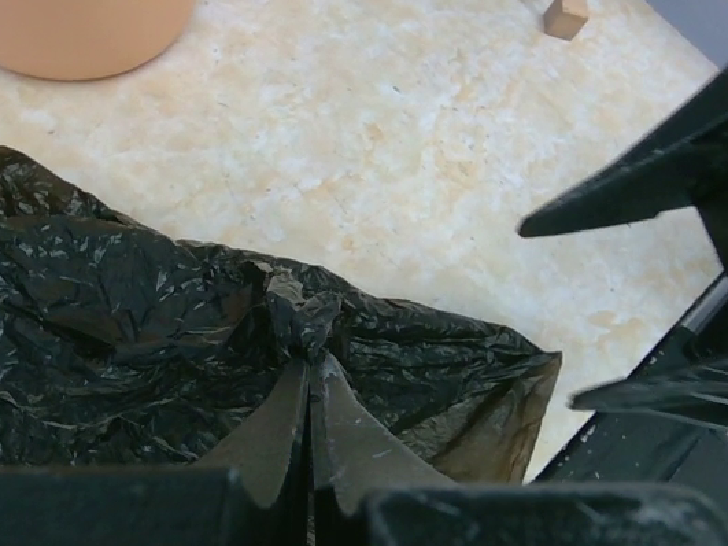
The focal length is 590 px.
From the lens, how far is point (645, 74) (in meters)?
0.653

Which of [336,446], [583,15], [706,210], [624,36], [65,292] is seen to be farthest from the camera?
[624,36]

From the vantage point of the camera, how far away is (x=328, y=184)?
463 millimetres

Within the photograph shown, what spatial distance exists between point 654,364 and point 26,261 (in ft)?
1.492

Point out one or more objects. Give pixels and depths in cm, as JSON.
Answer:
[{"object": "black bag", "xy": [92, 325], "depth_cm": 20.2}]

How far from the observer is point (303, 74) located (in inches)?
19.89

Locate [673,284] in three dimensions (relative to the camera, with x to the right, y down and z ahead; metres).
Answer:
(0.263, 0.010, 0.529)

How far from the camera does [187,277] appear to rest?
21.0 cm

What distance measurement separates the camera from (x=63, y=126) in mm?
412

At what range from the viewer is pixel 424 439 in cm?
39.0

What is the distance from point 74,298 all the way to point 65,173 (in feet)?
0.776

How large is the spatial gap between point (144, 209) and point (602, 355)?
36.1 cm

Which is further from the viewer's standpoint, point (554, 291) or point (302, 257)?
point (554, 291)

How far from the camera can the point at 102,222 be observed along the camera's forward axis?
0.215 meters

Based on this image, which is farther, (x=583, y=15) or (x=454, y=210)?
(x=583, y=15)

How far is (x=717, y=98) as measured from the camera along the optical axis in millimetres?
214

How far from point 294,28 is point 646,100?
1.204 ft

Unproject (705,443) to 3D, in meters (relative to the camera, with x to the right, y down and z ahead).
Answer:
(0.253, 0.128, 0.457)
